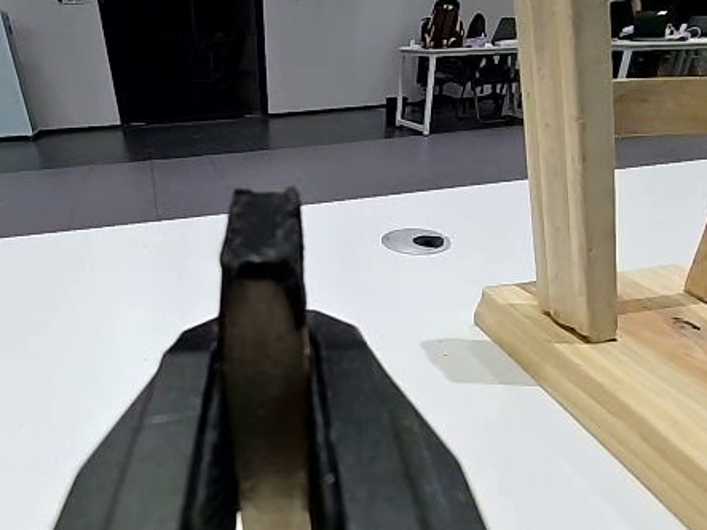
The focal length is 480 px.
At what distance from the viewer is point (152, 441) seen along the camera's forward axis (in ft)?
0.187

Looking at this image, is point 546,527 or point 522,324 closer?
point 546,527

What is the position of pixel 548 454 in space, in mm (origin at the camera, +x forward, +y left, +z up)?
(191, -75, -74)

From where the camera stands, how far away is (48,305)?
0.278m

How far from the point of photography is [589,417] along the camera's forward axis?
209 mm

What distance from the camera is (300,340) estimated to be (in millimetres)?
66

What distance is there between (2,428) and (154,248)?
0.634 feet

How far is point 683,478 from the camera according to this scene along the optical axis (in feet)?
0.576

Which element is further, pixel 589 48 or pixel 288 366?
pixel 589 48

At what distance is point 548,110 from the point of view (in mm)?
221

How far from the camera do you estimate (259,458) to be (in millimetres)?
71

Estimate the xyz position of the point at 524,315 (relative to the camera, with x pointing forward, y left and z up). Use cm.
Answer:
(25.1, -8.5, -2.6)

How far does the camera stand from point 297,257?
0.065m

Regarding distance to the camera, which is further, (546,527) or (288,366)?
(546,527)

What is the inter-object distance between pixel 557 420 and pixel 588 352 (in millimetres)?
37

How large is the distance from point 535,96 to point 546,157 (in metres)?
0.026

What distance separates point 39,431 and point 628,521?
0.747 ft

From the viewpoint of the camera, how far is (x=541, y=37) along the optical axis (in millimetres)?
212

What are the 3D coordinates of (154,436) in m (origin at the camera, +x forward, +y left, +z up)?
(0.058, 0.025, -0.022)

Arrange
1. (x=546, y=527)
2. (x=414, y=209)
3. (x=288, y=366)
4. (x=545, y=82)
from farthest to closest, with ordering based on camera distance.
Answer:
1. (x=414, y=209)
2. (x=545, y=82)
3. (x=546, y=527)
4. (x=288, y=366)

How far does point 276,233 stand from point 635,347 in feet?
0.714

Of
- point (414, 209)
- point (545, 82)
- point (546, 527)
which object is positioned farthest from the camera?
point (414, 209)

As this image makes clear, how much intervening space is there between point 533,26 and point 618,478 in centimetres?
17.9
